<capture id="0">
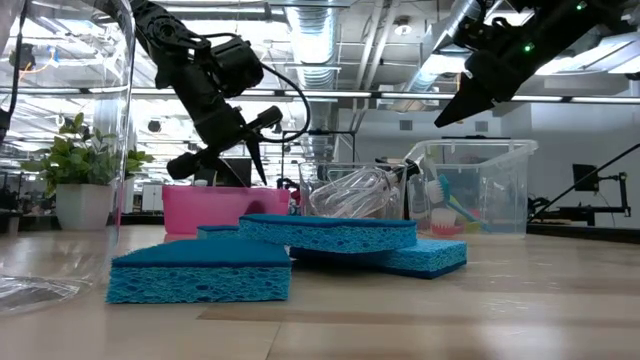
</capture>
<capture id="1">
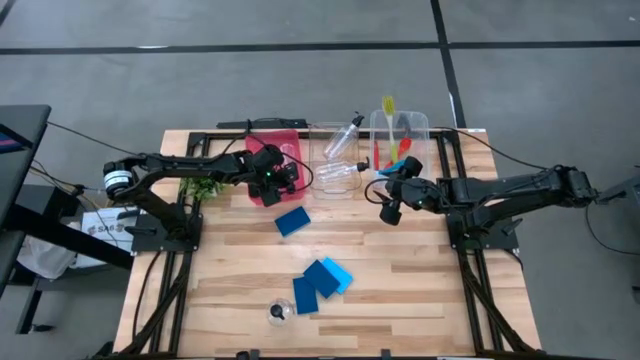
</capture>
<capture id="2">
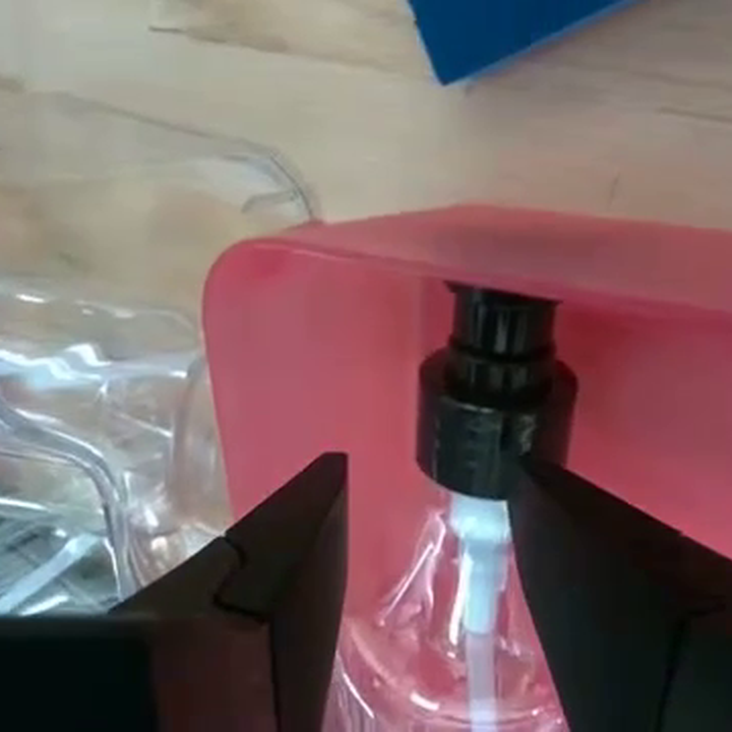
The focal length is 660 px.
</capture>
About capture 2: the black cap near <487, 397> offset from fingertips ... right 0.3 in, up 0.6 in, forward 0.2 in
